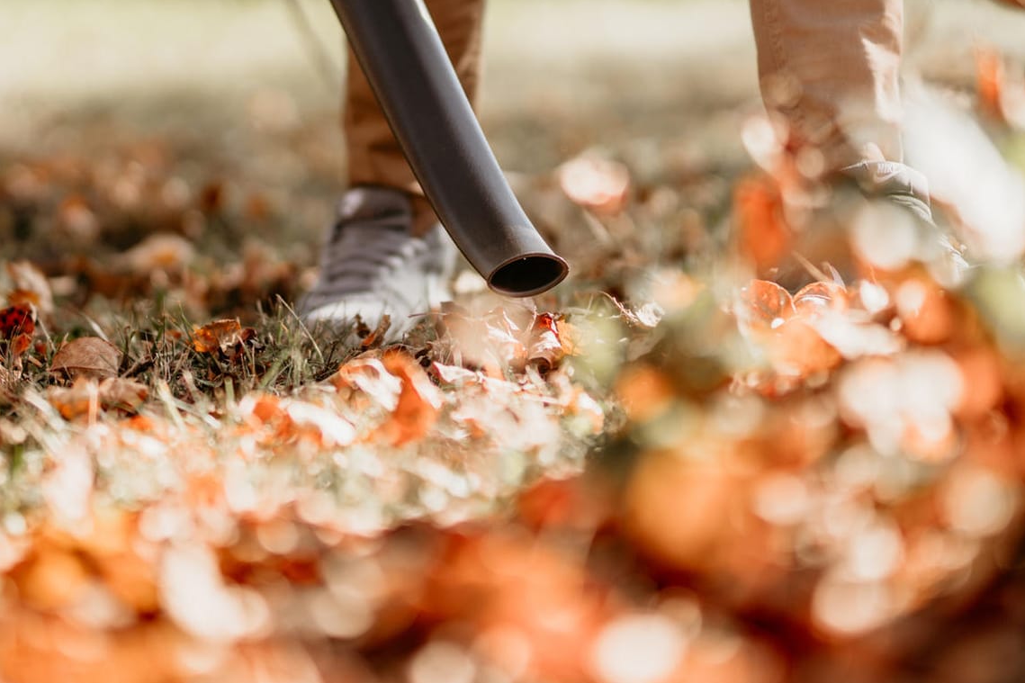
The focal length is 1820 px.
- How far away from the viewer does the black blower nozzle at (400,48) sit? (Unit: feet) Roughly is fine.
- 5 ft
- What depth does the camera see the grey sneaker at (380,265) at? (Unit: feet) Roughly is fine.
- 5 ft
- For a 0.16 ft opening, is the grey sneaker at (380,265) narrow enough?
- no
